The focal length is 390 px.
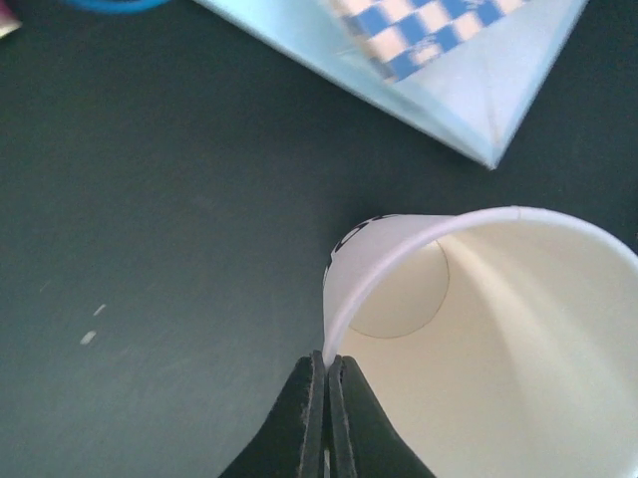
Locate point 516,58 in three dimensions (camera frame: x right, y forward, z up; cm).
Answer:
(10.9, 20.8, 9.8)

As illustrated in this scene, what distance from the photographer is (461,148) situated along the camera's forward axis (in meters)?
0.215

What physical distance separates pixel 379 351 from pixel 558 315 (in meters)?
0.083

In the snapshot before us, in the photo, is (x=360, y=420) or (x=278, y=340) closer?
(x=360, y=420)

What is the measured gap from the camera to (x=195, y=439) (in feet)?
0.750

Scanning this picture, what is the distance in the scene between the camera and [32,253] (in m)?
0.211

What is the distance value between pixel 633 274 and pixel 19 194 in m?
0.262

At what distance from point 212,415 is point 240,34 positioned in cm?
21.7

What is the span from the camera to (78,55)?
0.668 ft

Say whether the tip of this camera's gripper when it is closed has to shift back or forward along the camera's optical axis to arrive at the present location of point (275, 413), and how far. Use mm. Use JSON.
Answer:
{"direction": "back", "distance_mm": 32}

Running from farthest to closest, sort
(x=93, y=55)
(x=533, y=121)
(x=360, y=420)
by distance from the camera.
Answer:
(x=533, y=121)
(x=93, y=55)
(x=360, y=420)

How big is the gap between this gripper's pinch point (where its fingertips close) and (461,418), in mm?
66

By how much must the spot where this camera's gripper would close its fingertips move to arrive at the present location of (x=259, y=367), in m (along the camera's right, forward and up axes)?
(-0.035, 0.132, -0.041)

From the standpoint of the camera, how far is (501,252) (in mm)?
131

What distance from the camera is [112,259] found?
215mm

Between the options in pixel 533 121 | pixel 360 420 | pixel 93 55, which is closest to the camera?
pixel 360 420

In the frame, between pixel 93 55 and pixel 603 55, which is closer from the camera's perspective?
pixel 93 55

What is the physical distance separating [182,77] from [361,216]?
12.4cm

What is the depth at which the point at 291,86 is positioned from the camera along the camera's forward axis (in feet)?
0.704

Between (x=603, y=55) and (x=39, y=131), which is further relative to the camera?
(x=603, y=55)

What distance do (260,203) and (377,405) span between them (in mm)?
167

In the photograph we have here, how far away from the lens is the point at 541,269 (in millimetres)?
115

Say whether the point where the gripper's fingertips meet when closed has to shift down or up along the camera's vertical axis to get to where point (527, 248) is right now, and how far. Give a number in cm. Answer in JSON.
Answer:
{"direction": "up", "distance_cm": 3.1}

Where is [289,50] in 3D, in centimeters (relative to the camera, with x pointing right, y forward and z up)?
(-1.4, 20.8, 10.2)

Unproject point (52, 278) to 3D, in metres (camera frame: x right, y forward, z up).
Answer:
(-0.145, 0.213, -0.021)

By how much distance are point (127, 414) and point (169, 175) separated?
0.140 meters

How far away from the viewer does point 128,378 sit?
222 millimetres
